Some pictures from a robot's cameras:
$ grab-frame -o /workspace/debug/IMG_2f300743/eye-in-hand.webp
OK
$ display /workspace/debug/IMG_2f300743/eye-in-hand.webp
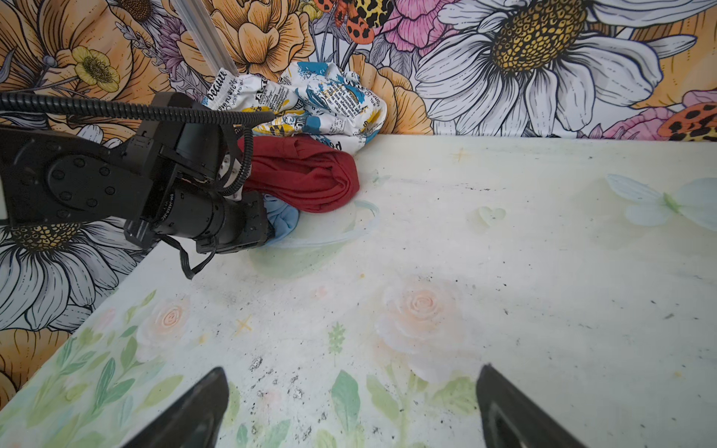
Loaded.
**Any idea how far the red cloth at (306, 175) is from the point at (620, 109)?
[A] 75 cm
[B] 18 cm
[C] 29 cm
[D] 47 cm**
D

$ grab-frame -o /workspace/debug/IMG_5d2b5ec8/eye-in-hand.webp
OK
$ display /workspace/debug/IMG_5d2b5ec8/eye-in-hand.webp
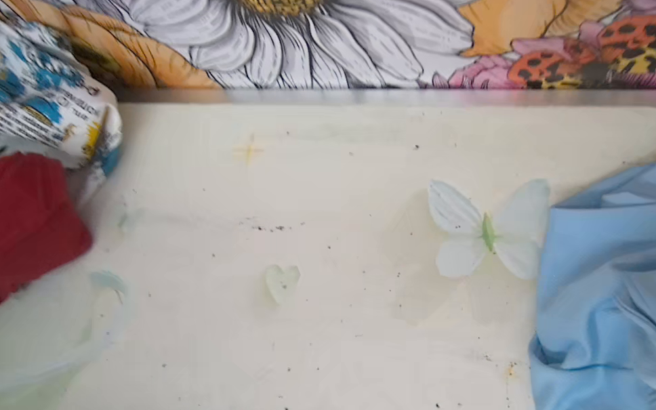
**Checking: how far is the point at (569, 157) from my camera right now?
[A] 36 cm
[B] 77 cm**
A

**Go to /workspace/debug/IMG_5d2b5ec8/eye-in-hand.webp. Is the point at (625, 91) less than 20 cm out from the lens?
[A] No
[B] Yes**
A

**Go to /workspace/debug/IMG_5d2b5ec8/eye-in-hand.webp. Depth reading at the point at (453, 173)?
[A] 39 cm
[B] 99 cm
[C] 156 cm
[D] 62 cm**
A

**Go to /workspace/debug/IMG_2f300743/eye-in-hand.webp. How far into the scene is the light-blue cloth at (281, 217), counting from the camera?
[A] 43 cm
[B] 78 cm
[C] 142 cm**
A

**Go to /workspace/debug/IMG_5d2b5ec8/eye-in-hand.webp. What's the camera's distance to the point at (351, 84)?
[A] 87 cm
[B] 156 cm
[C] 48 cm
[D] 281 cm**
C

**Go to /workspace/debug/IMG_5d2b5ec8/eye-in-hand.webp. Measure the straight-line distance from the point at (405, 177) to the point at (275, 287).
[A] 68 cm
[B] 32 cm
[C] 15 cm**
C

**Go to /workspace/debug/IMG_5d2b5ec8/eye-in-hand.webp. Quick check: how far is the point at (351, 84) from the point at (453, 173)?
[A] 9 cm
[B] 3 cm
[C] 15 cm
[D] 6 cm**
C

